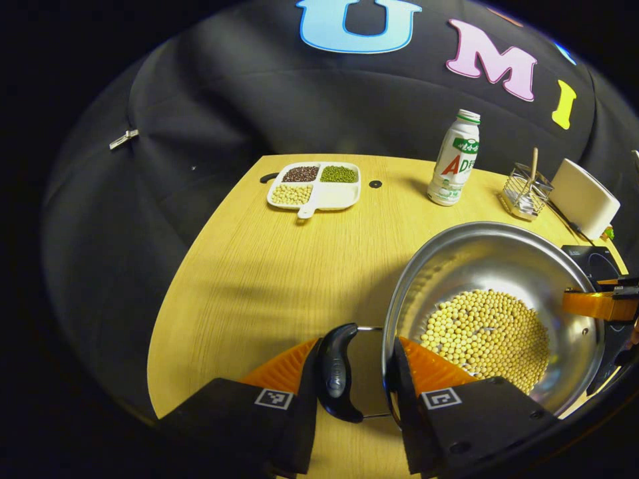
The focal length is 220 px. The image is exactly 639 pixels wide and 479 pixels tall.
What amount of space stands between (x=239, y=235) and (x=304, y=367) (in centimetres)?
25.9

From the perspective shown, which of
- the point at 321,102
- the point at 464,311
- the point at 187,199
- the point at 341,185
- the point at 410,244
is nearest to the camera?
the point at 464,311

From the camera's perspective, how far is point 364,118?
0.472 m

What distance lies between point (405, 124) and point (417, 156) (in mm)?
119

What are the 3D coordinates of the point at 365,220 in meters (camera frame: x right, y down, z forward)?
(0.069, -0.033, 0.320)

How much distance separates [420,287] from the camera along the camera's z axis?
170 millimetres

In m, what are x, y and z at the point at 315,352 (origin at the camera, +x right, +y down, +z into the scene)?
(-0.005, 0.079, 0.115)

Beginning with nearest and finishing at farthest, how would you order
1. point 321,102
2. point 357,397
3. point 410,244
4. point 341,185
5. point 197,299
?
point 357,397, point 197,299, point 410,244, point 341,185, point 321,102

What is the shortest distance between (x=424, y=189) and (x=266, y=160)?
1.277 ft

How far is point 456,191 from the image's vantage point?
1.019 feet

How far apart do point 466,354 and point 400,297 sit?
121 mm

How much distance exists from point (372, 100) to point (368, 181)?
0.278 meters

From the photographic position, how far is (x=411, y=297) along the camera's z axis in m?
0.163

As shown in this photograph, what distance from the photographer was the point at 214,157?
20.81 inches

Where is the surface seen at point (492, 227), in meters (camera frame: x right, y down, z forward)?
(0.180, -0.015, 0.169)

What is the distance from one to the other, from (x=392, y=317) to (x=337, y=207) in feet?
0.761

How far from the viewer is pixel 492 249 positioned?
0.179 metres

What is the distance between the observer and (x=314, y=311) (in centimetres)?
21.8

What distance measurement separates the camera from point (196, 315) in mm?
218

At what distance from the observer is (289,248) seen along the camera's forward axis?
0.941 feet

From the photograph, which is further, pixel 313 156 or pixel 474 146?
pixel 313 156

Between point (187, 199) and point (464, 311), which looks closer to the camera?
point (464, 311)

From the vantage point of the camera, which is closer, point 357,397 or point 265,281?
point 357,397
